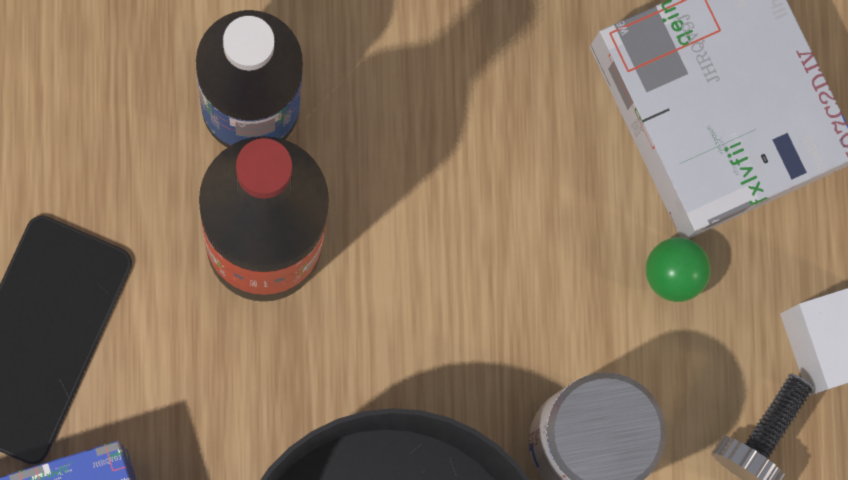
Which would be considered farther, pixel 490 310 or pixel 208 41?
pixel 490 310

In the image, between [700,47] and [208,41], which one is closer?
[208,41]

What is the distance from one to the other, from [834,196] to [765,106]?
3.58 inches

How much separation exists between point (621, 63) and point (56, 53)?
0.376m

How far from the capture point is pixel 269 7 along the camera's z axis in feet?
5.244

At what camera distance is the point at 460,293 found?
5.182 feet

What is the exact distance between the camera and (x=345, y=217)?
5.189 feet

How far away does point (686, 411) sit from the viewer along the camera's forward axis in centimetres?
157.8

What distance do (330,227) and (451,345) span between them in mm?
112

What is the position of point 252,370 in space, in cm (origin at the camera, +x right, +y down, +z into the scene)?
(-11.3, 8.6, 156.3)

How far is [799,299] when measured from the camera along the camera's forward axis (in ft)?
5.230

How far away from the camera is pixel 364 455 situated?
1.556m

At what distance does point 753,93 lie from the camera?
61.46 inches

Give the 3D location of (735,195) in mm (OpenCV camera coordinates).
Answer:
(203, -29, 1550)

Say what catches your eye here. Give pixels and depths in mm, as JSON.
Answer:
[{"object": "phone", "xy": [51, 328], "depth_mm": 1550}, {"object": "bottle", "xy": [249, 77], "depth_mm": 1424}]

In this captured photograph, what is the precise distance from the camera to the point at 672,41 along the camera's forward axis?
1.562 meters

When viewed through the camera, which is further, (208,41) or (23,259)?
(23,259)

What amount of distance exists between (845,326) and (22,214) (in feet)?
1.781
